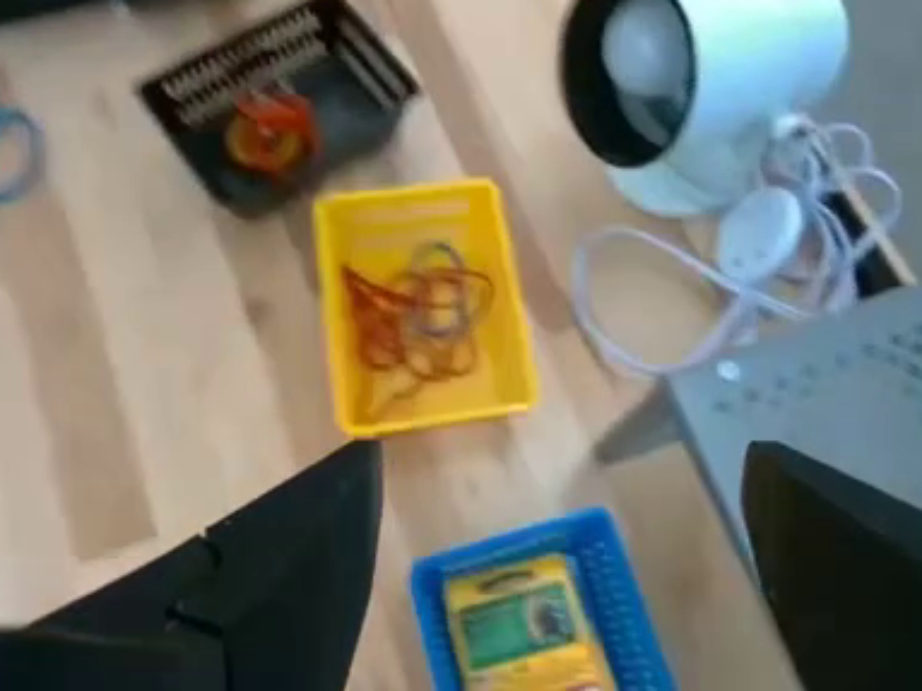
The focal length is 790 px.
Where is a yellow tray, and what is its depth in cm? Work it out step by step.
Position in the image: (379, 225)
Edge pixels: (325, 318), (518, 293)
Size in the image = sqrt((518 - 325)^2 + (318 - 293)^2) = 195 px
Actual size: about 11.7 cm
Depth = focal length * actual size / size in the image = 790 * 11.7 / 195 = 47.4 cm
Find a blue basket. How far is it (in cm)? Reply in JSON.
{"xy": [576, 535], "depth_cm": 44.2}
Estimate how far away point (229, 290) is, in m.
0.521
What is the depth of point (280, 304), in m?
0.520
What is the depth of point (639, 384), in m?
0.519
